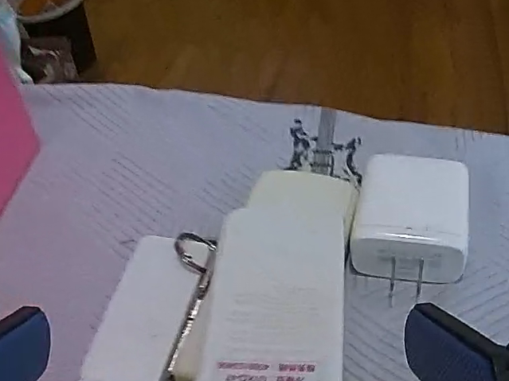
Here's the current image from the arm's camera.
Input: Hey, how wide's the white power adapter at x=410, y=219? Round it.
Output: About 2 in
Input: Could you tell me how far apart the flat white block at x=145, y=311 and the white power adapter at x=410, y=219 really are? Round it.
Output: About 5 in
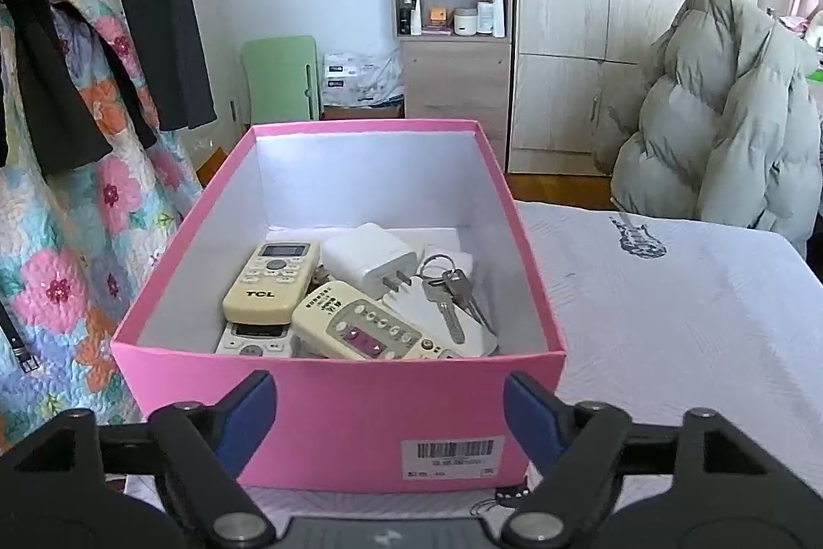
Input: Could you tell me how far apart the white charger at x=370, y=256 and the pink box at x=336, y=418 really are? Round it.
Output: About 6 in
